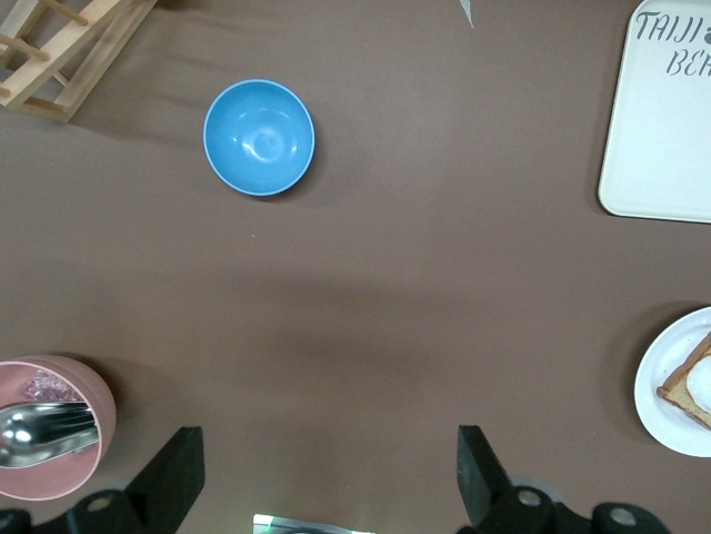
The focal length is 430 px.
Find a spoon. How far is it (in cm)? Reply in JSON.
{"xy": [38, 431], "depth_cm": 58.5}
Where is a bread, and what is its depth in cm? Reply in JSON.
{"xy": [687, 386], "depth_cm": 58.6}
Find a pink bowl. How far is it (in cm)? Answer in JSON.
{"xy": [52, 478], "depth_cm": 59.2}
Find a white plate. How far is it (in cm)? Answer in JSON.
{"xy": [668, 423], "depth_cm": 60.6}
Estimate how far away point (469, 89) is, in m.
0.546
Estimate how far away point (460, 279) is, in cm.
59.2
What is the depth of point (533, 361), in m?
0.611
